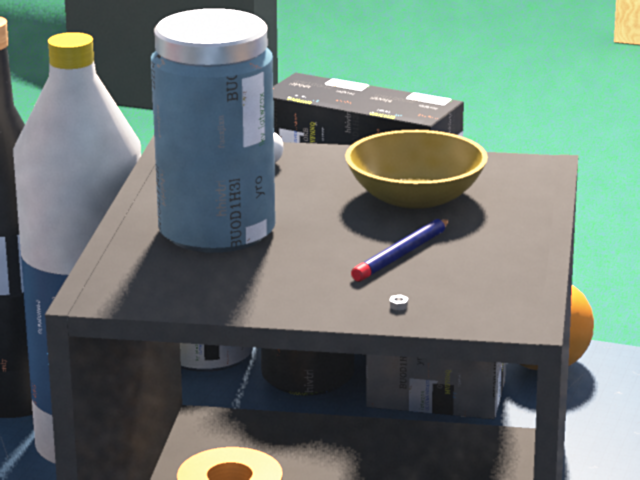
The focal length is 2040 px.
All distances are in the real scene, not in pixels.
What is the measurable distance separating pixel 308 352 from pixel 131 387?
223 mm

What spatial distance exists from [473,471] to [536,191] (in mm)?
219

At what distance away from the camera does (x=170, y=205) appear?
1.26m

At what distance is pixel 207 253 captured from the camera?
1.27m

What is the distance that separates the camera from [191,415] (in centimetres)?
152.1

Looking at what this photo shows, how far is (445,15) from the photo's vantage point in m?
4.42

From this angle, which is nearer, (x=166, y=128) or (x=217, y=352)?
(x=166, y=128)

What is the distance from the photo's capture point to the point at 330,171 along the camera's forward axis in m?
1.39

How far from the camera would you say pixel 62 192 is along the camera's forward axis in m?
1.39

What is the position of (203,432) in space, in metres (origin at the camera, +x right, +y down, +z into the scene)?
(-0.085, 0.141, 1.498)

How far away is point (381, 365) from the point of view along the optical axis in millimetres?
1539

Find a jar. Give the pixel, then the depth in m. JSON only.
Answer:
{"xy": [213, 130], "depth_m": 1.228}

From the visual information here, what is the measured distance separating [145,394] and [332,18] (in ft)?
10.03

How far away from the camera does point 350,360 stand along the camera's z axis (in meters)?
1.58

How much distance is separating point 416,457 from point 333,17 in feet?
9.89

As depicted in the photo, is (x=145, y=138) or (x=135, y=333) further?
(x=145, y=138)

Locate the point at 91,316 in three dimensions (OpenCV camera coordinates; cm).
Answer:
(-13.3, 4.4, 118.8)

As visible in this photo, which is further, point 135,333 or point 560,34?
point 560,34
